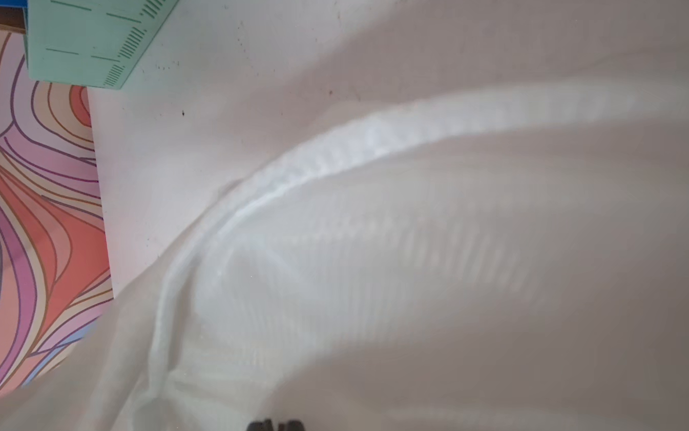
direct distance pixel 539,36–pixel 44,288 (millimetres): 727
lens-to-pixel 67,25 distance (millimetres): 250
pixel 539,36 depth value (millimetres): 97
